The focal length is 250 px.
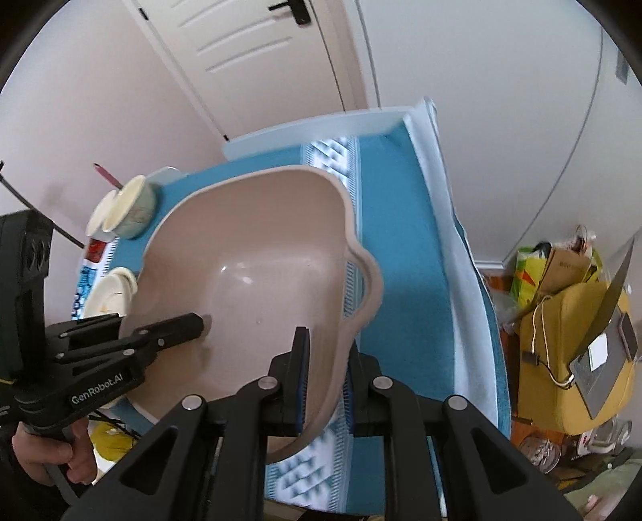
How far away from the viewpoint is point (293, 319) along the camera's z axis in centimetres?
15.9

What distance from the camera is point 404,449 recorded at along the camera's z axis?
0.152 feet

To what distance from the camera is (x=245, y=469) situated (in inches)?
1.64

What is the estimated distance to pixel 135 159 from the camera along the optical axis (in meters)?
0.79

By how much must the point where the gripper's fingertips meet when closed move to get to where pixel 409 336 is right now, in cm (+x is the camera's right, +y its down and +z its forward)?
(6.7, 1.0, 4.3)

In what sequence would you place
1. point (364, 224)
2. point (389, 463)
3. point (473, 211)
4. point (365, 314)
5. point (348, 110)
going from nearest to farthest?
point (389, 463), point (365, 314), point (364, 224), point (473, 211), point (348, 110)

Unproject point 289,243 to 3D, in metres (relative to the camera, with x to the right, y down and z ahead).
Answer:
(-0.020, -0.022, 0.168)

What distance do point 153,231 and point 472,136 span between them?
2.007 feet

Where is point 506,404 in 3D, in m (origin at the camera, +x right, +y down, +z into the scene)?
(0.115, 0.080, 0.102)

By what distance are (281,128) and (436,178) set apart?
8.42 inches

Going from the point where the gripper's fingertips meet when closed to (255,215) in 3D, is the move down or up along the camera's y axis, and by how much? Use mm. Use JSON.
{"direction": "up", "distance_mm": 75}

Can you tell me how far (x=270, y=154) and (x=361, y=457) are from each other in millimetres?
356

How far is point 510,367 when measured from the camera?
2.143 ft

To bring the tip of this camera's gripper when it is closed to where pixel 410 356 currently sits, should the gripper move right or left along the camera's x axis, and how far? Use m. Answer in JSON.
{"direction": "right", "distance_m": 0.066}

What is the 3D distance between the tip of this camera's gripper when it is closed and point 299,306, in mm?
38

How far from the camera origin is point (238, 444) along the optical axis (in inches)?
1.93

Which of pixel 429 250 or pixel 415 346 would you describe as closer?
pixel 415 346

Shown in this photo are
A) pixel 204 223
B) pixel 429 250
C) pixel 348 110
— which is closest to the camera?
pixel 204 223

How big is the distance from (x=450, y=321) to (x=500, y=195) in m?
0.55

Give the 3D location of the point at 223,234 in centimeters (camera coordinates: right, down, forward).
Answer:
(-6.7, -2.8, 16.5)

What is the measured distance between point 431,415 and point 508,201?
685mm

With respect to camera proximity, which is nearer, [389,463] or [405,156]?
[389,463]

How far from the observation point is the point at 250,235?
16.7cm

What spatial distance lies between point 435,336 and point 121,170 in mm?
1192

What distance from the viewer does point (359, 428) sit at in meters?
0.06

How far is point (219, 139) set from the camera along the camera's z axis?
1.29 m

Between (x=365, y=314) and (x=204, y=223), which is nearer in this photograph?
(x=365, y=314)
